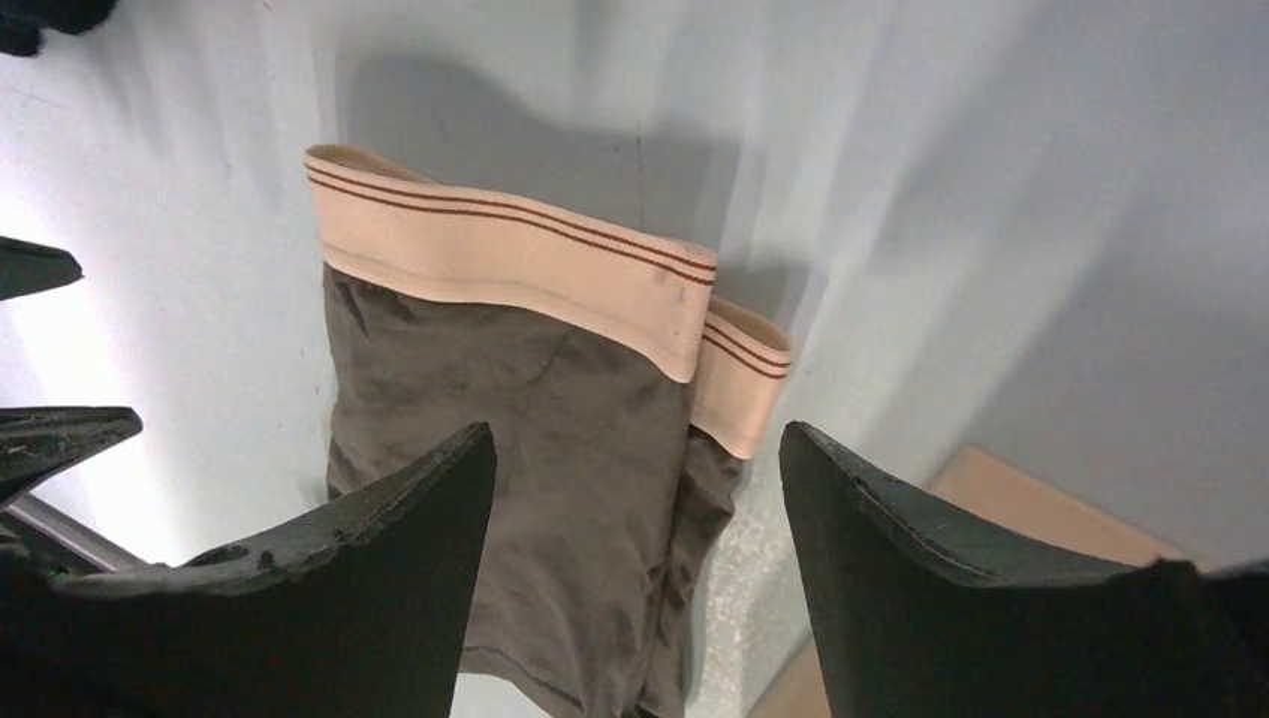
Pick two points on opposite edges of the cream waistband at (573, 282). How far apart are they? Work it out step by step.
Physical size ≈ 14.8 cm
Edges: (305, 157), (779, 379)
Size in pixels = √((779 − 305)² + (379 − 157)²) = 523 px
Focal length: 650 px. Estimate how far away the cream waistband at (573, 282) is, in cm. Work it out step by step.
Distance from the camera = focal length × physical size / size in pixels = 650 × 14.8 / 523 = 18.4 cm
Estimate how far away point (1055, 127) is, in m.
0.134
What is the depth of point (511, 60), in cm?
17.7
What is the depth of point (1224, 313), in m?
0.136
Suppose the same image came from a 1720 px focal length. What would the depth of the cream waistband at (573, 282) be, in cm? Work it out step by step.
Distance from the camera = focal length × physical size / size in pixels = 1720 × 14.8 / 523 = 48.7 cm
